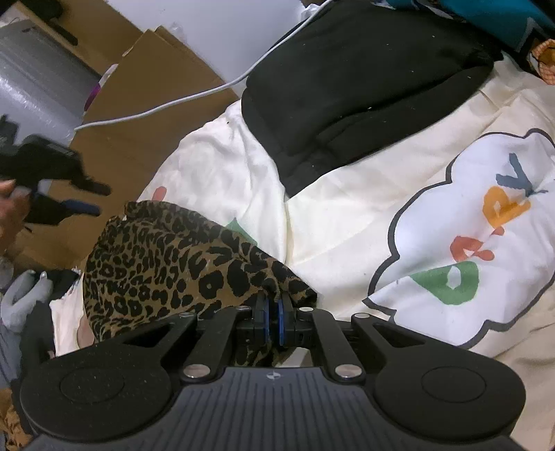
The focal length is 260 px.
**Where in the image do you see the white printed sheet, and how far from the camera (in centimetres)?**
column 347, row 222, 17.9cm

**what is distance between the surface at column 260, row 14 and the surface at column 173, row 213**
It comes to 35.5cm.

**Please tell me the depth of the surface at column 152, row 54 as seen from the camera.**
I'd say 30.8cm.

